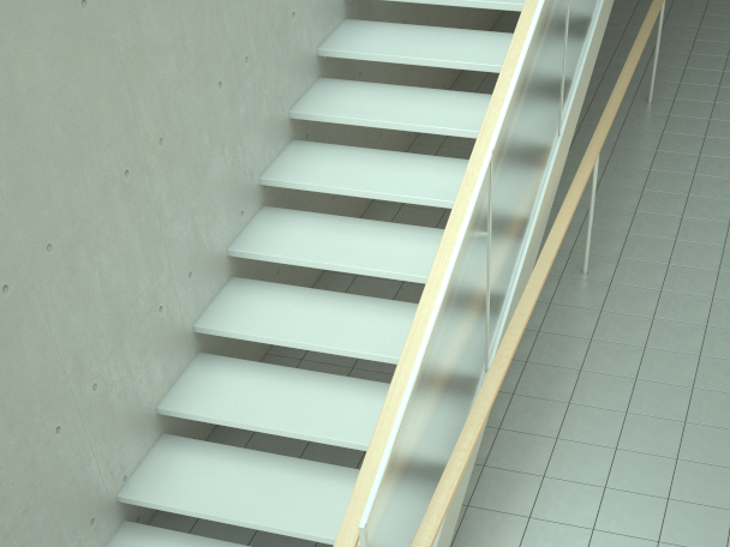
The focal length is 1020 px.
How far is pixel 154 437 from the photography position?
5.14 metres

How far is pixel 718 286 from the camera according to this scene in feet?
22.0

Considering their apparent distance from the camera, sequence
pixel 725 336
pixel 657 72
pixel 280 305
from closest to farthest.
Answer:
pixel 280 305 < pixel 725 336 < pixel 657 72

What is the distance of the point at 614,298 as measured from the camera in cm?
665

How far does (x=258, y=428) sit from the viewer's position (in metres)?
4.97

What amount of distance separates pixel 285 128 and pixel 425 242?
1176 millimetres

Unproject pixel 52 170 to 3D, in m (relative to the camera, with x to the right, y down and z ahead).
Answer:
(-1.19, -0.35, 4.31)

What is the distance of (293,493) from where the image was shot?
4.76 m

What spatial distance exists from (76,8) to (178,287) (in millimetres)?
1329

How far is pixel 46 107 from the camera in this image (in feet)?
14.0

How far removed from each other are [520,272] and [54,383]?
230 centimetres

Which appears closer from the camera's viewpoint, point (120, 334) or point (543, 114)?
point (120, 334)

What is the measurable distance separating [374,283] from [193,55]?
2092 mm

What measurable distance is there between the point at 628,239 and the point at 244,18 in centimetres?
294

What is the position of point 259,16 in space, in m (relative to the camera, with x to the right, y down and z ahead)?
(-0.52, -1.23, 5.95)

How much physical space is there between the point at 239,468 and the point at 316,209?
237 centimetres

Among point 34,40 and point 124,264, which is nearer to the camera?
point 34,40

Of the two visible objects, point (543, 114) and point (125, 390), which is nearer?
point (125, 390)

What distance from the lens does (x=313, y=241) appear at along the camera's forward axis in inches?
227

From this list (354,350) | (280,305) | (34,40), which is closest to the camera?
(34,40)

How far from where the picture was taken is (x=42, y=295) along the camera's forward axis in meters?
4.27

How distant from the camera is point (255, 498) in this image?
4744 mm

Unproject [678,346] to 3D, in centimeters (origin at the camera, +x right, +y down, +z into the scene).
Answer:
(186, 40, 616)
